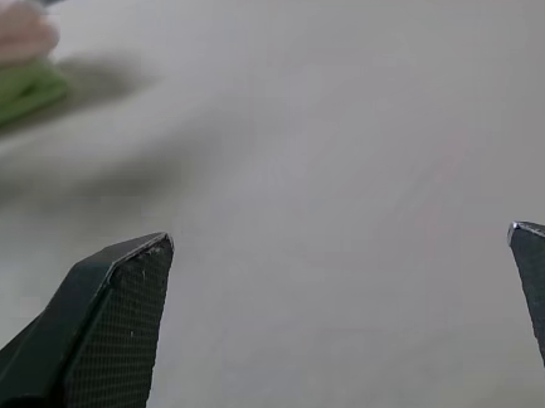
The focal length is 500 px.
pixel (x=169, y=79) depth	44.4 centimeters
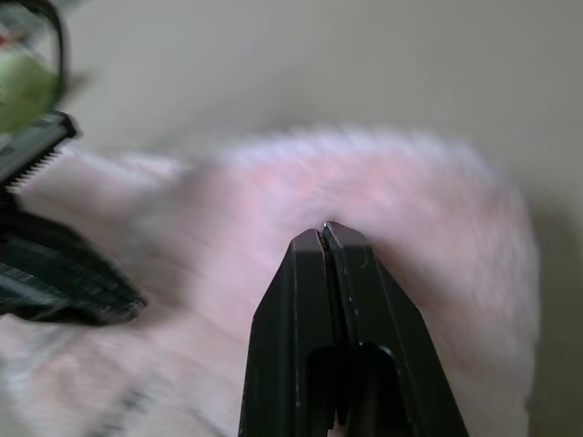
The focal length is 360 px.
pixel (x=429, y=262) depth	8.5 centimeters
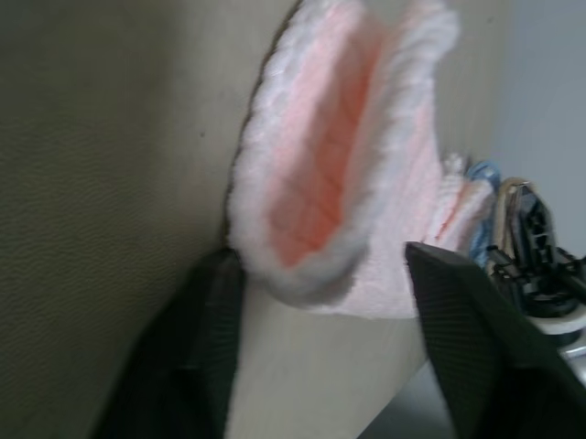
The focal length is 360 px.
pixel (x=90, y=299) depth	6.9 centimeters
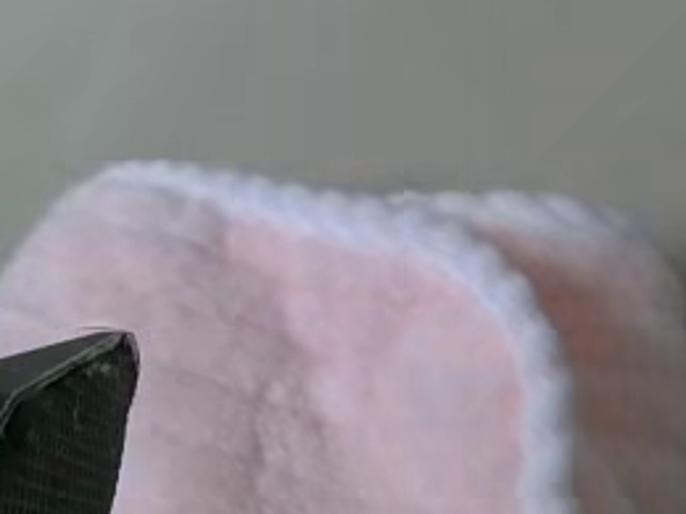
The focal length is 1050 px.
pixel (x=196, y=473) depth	19.6 centimeters
